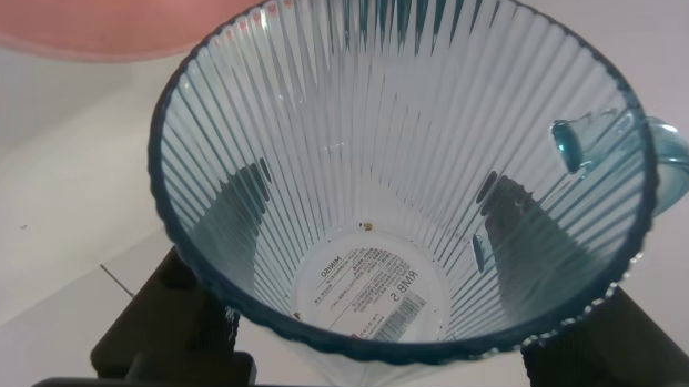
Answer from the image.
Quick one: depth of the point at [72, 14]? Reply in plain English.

Somewhere near 8.1 centimetres.

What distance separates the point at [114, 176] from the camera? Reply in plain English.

It's roughly 33.0 centimetres from the lens.

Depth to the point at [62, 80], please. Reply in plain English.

Roughly 18.4 centimetres.

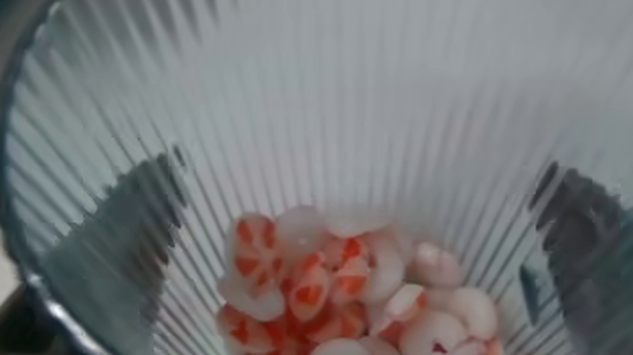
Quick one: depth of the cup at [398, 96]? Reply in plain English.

Somewhere near 14.4 centimetres.

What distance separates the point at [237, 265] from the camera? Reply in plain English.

It's roughly 13.6 centimetres from the lens.

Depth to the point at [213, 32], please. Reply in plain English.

Roughly 12.4 centimetres.

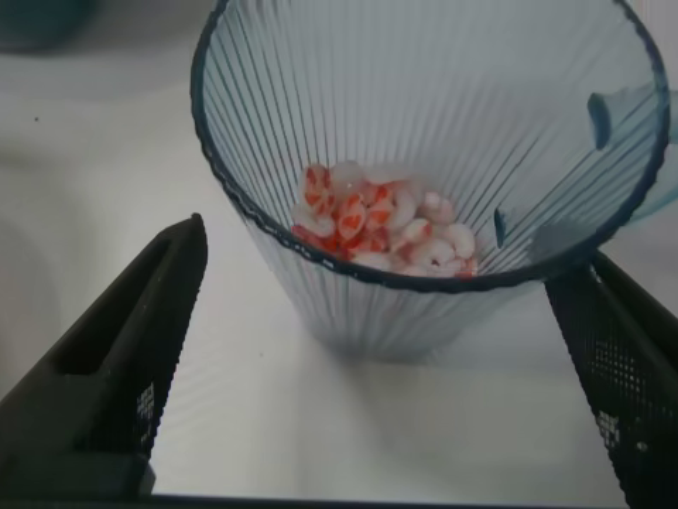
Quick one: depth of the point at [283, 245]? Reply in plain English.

Somewhere near 7.0 centimetres.

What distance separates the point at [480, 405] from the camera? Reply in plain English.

It's roughly 16.6 centimetres from the lens.

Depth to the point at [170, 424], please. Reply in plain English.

Roughly 16.1 centimetres.

